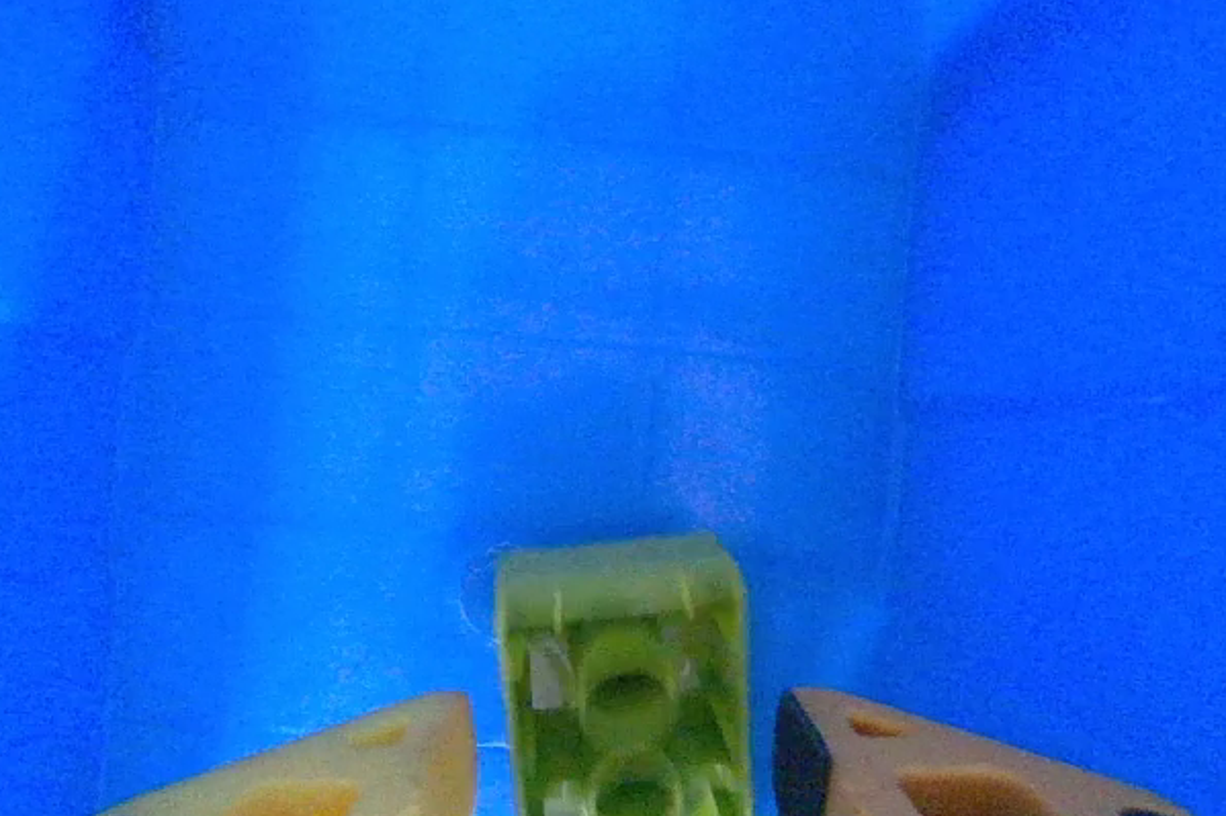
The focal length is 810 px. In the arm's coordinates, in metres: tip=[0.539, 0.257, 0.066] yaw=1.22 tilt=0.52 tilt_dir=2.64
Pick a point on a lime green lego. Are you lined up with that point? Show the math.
Lime green lego: at (621, 635)
Where the gripper would land: (618, 701)
Offset right in the picture: about 0.000 m
Offset up in the picture: about 0.009 m
Picture right, in the arm's axes = (cos(yaw), sin(yaw)) = (cos(1.22), sin(1.22)) = (0.344, 0.939)
Picture up, in the arm's axes = (-sin(yaw), cos(yaw)) = (-0.939, 0.344)
Move = offset right * picture right + offset up * picture up = 0.000 * (0.344, 0.939) + 0.009 * (-0.939, 0.344) = (-0.008, 0.003) m
Target = tip + move = (0.539, 0.257) + (-0.008, 0.003) = (0.531, 0.260) m
Length of the move = sqrt((-0.008)^2 + 0.003^2) = 0.009 m
Lined up (within 0.02 m)? 0.009 < 0.02, so yes
